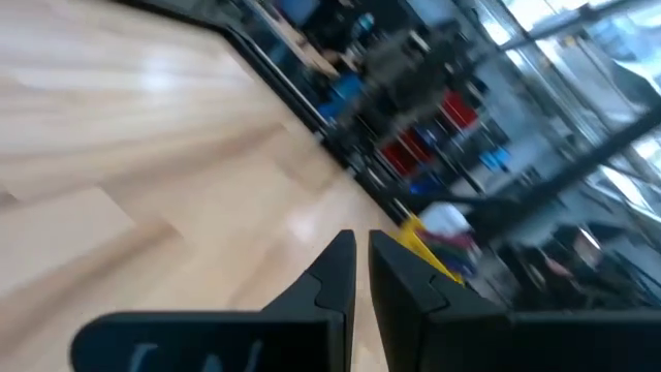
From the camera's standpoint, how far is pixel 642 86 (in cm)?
349.9

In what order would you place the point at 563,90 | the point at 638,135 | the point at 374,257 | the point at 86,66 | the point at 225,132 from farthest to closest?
the point at 563,90
the point at 638,135
the point at 225,132
the point at 86,66
the point at 374,257

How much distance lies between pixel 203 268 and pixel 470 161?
4188 millimetres

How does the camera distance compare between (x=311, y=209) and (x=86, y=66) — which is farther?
(x=311, y=209)

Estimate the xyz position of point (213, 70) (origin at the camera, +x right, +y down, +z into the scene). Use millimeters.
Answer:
(-207, -204, 574)

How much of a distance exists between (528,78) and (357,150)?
3.905m

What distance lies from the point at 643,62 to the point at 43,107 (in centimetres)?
464.0

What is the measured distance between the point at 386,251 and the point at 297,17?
2584mm

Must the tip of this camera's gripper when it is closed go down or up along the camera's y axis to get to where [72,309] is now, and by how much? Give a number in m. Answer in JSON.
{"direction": "down", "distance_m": 0.049}

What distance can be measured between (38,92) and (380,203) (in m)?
0.643

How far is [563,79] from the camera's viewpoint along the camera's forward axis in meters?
3.699

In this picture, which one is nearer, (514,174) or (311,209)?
(311,209)

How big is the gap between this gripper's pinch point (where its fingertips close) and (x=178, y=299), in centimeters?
19.1

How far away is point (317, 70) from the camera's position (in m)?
2.040

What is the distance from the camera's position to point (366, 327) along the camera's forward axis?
0.406m

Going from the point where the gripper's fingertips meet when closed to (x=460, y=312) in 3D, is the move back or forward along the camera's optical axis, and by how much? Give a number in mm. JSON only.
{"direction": "back", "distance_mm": 52}

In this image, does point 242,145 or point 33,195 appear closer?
point 33,195

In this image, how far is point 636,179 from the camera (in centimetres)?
363.4

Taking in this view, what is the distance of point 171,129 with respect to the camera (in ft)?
1.222

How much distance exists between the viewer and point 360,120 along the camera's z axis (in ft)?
2.399

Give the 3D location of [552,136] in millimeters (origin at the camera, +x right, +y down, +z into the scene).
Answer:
(2541, -607, 3853)

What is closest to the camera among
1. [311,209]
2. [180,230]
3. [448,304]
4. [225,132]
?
[448,304]

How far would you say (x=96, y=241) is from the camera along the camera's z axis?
0.224m

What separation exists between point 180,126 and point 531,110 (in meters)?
4.361

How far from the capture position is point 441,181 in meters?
4.142

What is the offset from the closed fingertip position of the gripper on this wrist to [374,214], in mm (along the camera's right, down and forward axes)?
(79, 36, 619)

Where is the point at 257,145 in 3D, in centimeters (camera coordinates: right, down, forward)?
(-11.6, -6.7, 51.4)
